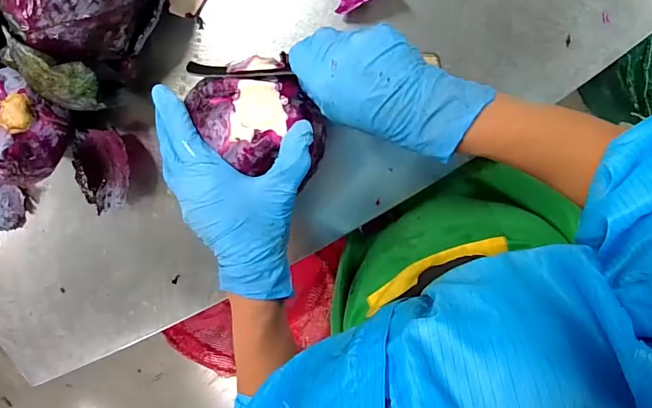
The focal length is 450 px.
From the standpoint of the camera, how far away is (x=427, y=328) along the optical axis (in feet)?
0.776

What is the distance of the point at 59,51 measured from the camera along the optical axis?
13.22 inches

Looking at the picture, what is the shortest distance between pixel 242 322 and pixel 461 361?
192mm

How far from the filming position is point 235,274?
0.335 metres

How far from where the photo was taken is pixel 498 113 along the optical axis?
287 mm

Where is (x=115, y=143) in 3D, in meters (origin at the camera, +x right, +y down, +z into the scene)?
(-0.235, -0.064, 0.459)

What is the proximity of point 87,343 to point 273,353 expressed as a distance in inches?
14.65

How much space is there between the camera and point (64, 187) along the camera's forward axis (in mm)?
488

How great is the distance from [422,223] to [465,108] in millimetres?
197

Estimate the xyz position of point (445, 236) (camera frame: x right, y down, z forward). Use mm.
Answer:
(116, 33, 423)

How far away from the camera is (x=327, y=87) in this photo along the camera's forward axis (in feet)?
1.012

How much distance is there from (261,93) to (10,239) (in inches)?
18.08

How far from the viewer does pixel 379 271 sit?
1.458 ft

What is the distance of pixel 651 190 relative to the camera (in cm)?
21.4

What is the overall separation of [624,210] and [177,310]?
0.488m

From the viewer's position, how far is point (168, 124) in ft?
1.066

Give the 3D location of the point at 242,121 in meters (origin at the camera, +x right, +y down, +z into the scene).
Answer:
(-0.061, -0.060, 0.321)
